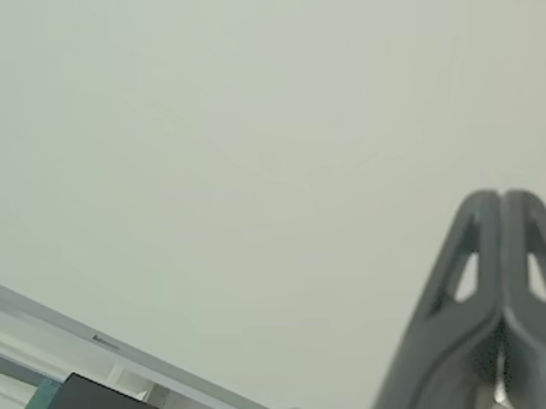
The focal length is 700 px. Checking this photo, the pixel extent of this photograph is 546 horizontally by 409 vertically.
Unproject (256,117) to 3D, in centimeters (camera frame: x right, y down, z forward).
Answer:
(-1.6, -9.1, 75.5)

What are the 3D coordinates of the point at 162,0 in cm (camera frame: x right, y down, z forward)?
(-10.0, -19.3, 70.5)

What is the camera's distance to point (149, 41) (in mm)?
732

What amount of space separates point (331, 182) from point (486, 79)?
210mm

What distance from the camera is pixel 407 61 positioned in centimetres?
67.9

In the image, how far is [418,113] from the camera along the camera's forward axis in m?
0.71

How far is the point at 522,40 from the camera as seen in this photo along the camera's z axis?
0.64m

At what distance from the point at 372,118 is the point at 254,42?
0.14 metres

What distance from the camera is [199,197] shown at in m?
0.83

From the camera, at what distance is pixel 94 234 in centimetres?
89.0

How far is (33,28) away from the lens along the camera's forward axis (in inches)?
29.66

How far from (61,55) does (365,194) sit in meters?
0.33

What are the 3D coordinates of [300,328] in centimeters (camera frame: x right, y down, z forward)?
(3.5, 15.8, 91.7)

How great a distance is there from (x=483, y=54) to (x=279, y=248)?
0.34 meters

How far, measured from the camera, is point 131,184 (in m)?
0.84

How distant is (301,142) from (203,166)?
0.368 feet

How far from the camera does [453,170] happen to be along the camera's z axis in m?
0.74
